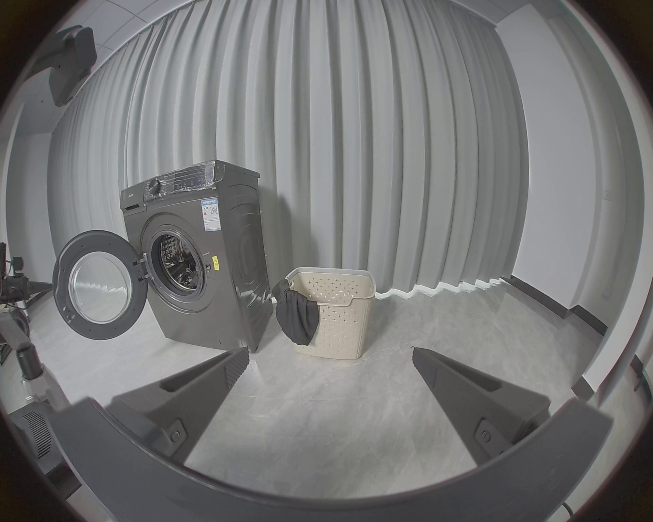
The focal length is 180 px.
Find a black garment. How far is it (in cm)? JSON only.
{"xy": [297, 316], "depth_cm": 63.8}
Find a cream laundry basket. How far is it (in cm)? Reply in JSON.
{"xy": [340, 313], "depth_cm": 66.6}
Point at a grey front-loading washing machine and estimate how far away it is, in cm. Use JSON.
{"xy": [204, 259], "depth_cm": 59.4}
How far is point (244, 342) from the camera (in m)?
0.73
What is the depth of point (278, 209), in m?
1.10
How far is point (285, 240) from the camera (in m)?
1.13
